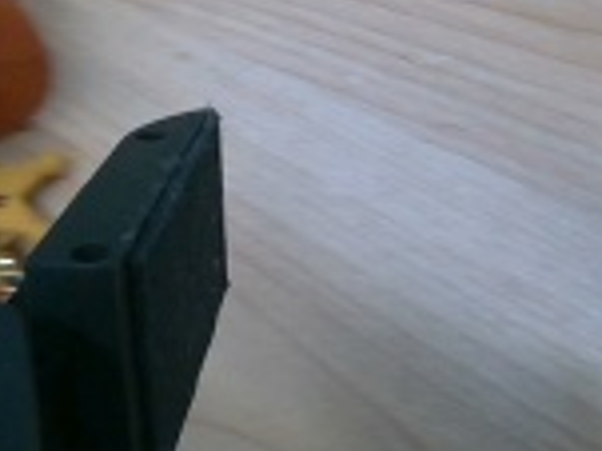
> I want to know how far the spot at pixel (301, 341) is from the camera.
5.2 in
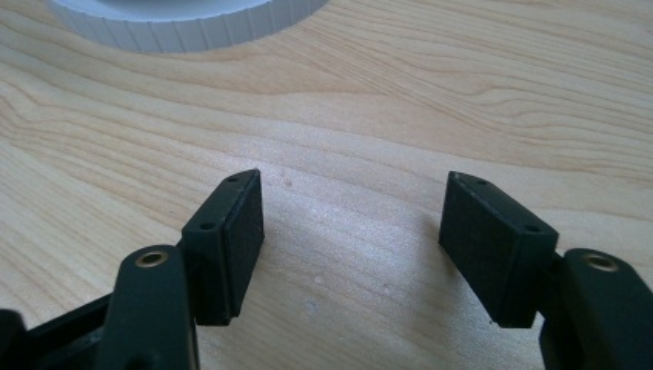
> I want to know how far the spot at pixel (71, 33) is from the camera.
6.1 in
